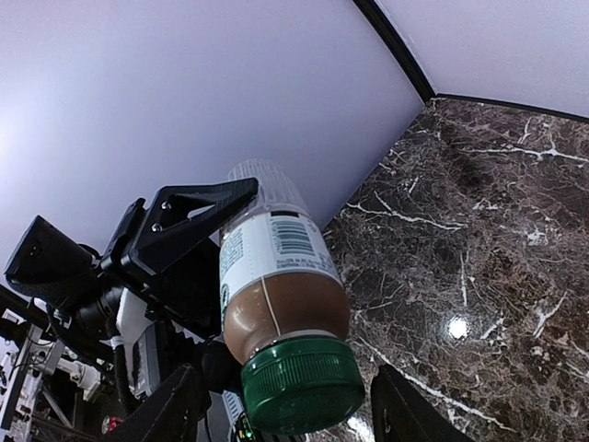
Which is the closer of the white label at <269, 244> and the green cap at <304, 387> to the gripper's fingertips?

The green cap.

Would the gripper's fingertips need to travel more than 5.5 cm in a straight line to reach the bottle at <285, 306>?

Nope.

